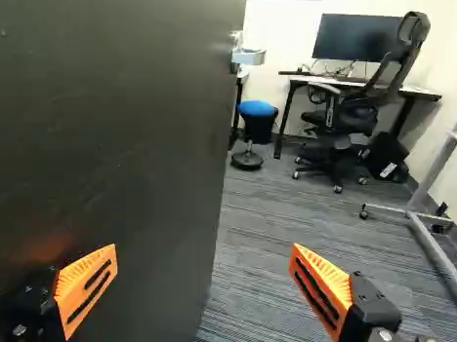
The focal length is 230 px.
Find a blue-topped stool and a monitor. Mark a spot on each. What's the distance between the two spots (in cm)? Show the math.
Blue-topped stool: at (259, 114), depth: about 191.7 cm
Monitor: at (356, 37), depth: about 199.9 cm
Gap across the image: about 114.2 cm
Depth gap = 199.9 - 191.7 = 8.2 cm
Total distance = sqrt(gap across the image^2 + depth gap^2) = sqrt(114.2^2 + 8.2^2) = 114.5 cm
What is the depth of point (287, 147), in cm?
282.8
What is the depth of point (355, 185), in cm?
208.2
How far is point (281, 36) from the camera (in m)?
2.430
